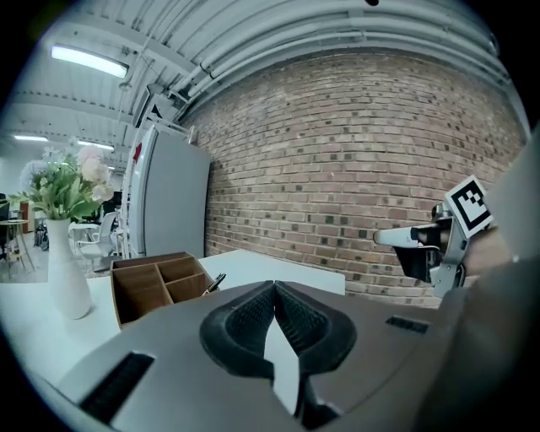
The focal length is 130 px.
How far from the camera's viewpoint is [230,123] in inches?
40.33

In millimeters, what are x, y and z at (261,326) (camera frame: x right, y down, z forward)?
(-8, 87, 84)

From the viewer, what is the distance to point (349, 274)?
0.597 meters

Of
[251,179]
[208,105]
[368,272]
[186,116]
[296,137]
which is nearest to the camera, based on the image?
[368,272]

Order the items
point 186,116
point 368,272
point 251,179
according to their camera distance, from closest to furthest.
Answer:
point 368,272 < point 251,179 < point 186,116

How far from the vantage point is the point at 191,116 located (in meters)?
1.472

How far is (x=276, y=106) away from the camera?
0.802 metres

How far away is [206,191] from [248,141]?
21.90 inches

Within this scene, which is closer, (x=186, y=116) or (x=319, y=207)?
(x=319, y=207)

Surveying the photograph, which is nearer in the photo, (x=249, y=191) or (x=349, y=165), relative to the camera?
(x=349, y=165)

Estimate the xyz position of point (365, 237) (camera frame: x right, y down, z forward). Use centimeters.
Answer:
(47.5, 10.2, 56.6)

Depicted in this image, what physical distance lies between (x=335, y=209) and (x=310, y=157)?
0.339 m

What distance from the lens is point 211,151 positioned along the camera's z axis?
1141mm

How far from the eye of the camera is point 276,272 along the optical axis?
0.501m

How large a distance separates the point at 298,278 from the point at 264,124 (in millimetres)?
1033

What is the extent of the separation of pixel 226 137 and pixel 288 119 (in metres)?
0.609

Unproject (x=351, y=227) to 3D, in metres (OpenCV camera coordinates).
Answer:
(0.408, 0.051, 0.601)

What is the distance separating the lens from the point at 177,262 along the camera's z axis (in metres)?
0.249

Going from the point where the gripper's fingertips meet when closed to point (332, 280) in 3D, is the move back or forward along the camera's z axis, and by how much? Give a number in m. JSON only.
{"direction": "forward", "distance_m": 0.329}

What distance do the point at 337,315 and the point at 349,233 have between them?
66.3cm

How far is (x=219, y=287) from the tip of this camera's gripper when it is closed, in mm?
342

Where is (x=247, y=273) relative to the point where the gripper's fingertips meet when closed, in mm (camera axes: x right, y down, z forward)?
(-105, 166, 360)

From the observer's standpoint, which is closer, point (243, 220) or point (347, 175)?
point (347, 175)

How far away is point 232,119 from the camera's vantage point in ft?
3.343

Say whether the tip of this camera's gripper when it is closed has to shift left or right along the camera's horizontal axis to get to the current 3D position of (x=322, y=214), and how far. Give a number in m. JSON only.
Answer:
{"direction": "right", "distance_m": 0.266}

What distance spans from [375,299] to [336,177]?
713 mm

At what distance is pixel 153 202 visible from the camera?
0.665 metres
